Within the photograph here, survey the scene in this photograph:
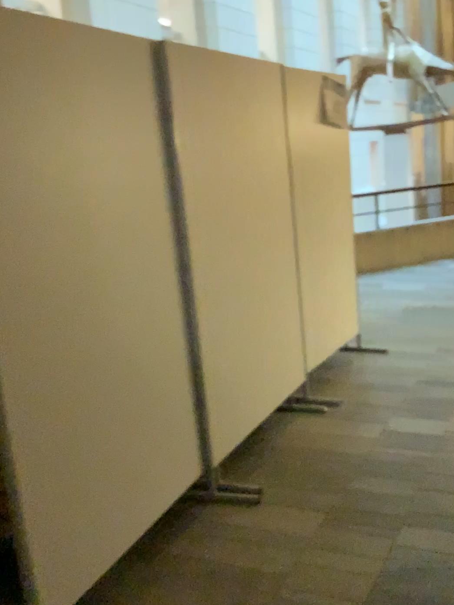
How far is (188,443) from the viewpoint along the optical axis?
9.86 ft

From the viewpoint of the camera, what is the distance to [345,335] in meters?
4.89

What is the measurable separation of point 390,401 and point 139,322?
195 centimetres

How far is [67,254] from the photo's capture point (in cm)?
224

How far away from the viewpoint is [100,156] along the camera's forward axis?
240cm

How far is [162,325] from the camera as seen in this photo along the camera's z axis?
279 centimetres

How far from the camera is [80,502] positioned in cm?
229

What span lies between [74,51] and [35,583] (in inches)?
64.5

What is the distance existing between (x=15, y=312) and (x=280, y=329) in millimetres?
2071

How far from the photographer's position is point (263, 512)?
295 cm

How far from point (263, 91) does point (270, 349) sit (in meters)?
1.36

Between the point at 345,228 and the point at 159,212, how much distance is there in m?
2.35

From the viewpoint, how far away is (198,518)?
2938 millimetres

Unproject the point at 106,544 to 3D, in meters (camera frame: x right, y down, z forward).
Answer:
(-0.41, 0.83, 2.43)

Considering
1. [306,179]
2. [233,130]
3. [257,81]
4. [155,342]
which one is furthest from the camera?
[306,179]

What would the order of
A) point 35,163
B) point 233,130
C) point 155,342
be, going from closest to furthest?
point 35,163 < point 155,342 < point 233,130

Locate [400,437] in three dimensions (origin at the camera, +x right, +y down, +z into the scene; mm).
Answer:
(883, 684, 3547)

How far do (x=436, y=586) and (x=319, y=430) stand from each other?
1446mm

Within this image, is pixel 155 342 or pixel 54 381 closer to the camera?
pixel 54 381

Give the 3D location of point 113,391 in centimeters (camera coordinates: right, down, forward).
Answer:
(-40, 31, 247)

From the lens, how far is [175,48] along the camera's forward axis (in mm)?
2845
